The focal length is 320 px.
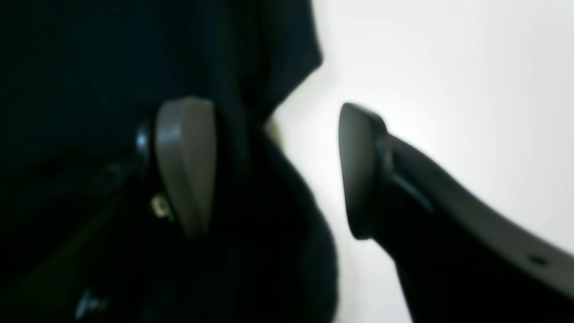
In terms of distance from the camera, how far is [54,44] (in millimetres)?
124

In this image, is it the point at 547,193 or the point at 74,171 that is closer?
the point at 74,171

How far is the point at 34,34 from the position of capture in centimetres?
12.2

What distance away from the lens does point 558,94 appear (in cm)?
18.4

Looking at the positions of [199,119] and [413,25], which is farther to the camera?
[413,25]

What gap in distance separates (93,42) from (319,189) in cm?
11.9

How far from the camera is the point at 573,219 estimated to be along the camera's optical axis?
0.192 metres

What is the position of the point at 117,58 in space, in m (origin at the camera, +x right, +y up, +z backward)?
(-0.070, 0.042, -0.129)

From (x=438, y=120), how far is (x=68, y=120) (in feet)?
0.569

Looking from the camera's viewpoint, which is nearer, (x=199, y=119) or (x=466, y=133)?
(x=199, y=119)

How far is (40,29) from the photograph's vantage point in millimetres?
123

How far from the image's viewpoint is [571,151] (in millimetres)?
188

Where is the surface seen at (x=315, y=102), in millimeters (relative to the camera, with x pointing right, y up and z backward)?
(14, 29, -159)

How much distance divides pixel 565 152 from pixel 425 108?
91 mm

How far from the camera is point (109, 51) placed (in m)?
0.128

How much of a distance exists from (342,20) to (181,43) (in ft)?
0.261

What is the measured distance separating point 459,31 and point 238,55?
0.393 ft

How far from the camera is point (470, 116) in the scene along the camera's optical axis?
0.175m

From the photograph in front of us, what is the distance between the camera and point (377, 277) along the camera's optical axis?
6.73 inches

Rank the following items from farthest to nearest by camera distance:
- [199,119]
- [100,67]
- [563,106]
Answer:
[563,106] → [100,67] → [199,119]

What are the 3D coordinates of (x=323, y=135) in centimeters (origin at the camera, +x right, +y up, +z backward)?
(1.8, 1.3, -16.1)

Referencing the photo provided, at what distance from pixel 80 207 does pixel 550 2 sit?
239 mm

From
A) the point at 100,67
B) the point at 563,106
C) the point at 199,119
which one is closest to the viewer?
the point at 199,119
